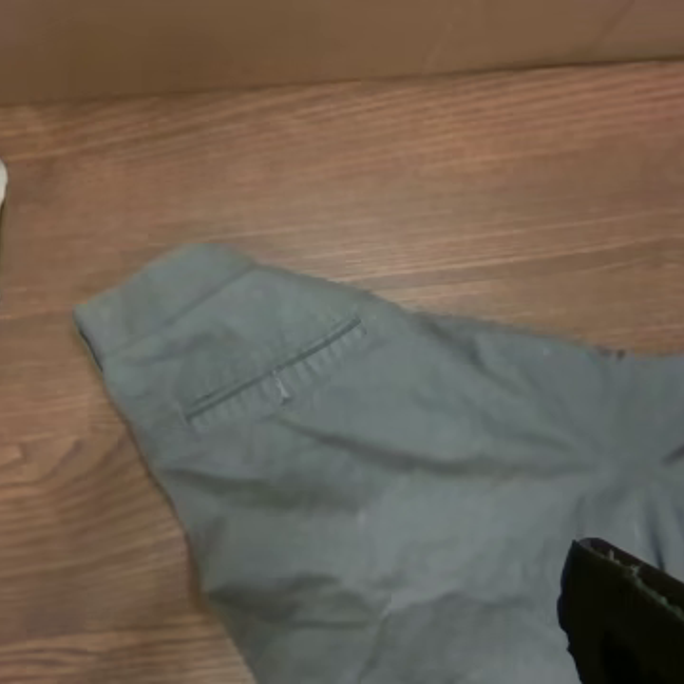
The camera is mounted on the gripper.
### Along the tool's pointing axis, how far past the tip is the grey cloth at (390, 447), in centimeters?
The grey cloth at (390, 447) is 28.0cm ahead.

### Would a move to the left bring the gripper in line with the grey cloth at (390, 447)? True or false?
false

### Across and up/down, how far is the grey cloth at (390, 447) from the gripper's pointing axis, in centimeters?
You'd move 8.2cm right and 17.9cm down.

